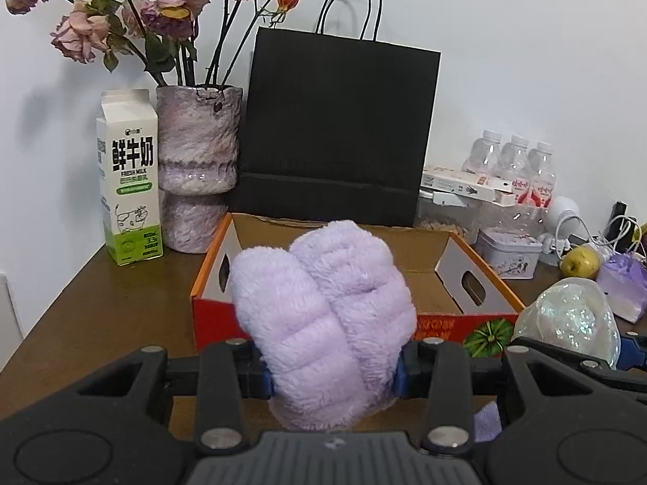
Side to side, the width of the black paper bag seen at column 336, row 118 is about 25.0 centimeters.
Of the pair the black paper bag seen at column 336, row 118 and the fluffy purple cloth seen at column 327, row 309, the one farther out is the black paper bag.
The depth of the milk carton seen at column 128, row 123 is 42.3 centimeters.
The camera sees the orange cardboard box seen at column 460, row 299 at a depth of 49.1 centimeters.
